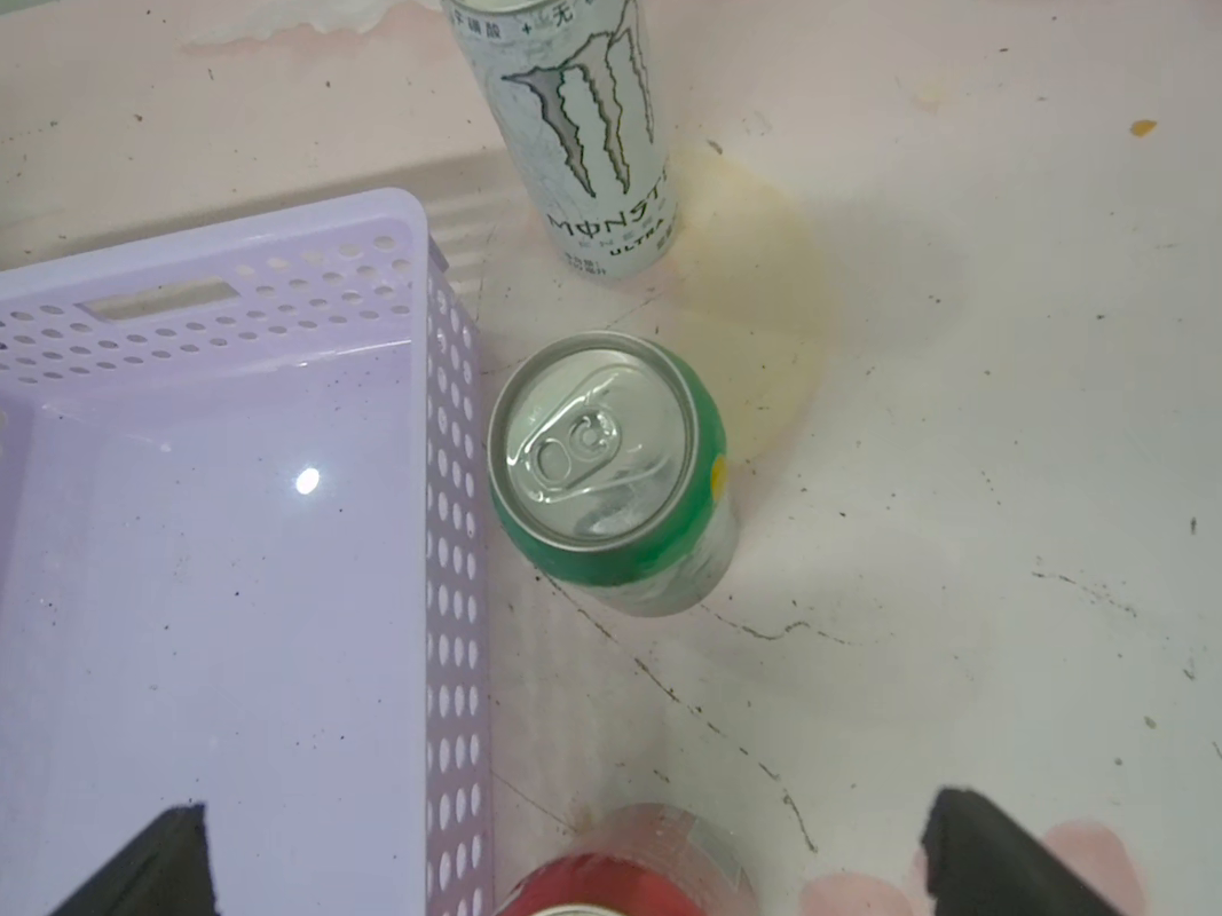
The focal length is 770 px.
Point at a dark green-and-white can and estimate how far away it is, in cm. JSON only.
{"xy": [609, 439], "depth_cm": 19.5}
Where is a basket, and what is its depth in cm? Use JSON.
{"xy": [135, 592], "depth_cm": 34.5}
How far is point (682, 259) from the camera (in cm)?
33.3
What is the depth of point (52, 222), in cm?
43.6
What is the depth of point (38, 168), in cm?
45.2
